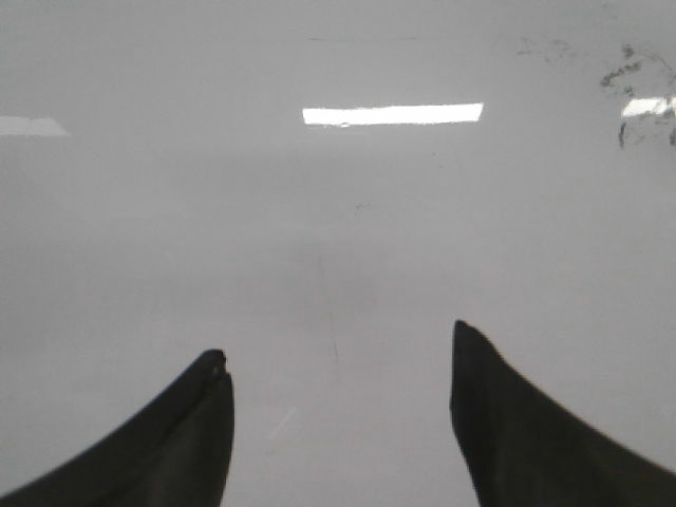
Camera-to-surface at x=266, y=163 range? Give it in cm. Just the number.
32.3
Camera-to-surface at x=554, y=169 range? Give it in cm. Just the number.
32.0
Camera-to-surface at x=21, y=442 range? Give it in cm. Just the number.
36.7
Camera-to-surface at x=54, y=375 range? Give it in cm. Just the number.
35.6
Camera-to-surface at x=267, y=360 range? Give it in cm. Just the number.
34.9
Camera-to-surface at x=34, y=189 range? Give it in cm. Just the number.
33.1
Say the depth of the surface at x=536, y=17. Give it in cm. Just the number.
30.3
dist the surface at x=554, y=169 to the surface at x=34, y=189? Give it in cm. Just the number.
32.4
